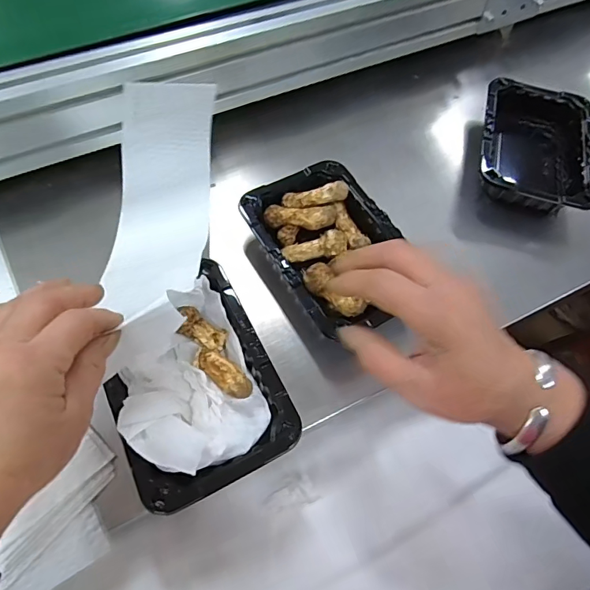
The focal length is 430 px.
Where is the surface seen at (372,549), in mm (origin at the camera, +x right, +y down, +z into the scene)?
(64, 210, 359)

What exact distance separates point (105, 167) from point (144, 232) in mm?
121

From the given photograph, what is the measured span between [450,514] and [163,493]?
0.776 feet

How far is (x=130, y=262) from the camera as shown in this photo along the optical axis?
414 mm

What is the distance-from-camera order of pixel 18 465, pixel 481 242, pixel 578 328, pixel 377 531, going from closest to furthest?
1. pixel 18 465
2. pixel 377 531
3. pixel 481 242
4. pixel 578 328

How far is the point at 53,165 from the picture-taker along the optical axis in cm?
50.9

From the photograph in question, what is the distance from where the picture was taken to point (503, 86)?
54.3 centimetres

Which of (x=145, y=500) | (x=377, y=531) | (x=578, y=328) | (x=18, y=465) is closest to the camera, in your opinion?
(x=18, y=465)

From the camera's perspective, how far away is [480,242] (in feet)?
1.649

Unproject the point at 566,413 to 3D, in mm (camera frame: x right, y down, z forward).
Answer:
(156, 68, 250)

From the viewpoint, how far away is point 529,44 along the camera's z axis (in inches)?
25.75

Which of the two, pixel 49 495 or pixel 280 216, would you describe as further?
pixel 280 216

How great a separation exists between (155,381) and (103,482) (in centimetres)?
9.1

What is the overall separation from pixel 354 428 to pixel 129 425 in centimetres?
21.1

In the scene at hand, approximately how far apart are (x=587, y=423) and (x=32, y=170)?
0.581 m

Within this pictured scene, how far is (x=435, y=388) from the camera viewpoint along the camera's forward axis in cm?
24.8

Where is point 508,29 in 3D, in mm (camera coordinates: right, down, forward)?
(307, -382, 625)

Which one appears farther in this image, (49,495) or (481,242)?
(481,242)

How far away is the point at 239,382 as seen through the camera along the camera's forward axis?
34.9 centimetres

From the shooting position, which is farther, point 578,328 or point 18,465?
point 578,328

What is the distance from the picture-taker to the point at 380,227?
1.447ft

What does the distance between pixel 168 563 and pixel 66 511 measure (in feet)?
0.305

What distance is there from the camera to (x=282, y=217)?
44.5 centimetres
